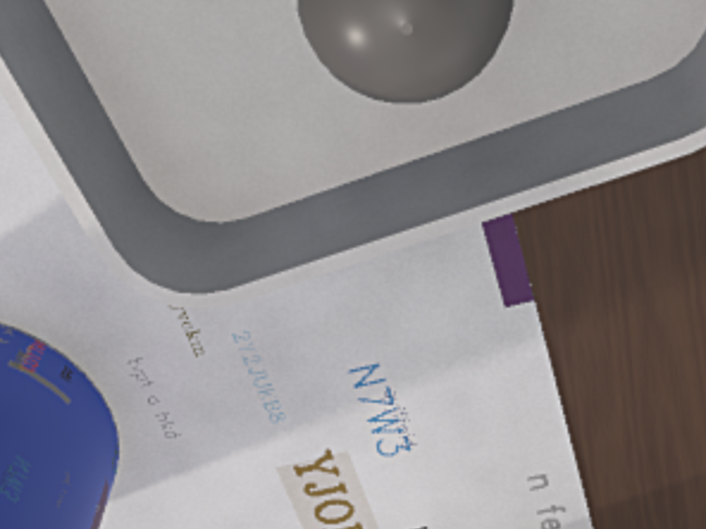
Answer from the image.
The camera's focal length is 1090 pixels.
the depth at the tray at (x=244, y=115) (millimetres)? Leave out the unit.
237
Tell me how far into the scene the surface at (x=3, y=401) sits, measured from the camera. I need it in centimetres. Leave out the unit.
24
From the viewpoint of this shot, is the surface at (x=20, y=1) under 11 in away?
yes
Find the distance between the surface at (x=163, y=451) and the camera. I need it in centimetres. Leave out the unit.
29
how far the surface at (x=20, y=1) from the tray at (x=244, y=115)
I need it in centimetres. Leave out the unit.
5
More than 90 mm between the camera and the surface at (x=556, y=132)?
yes
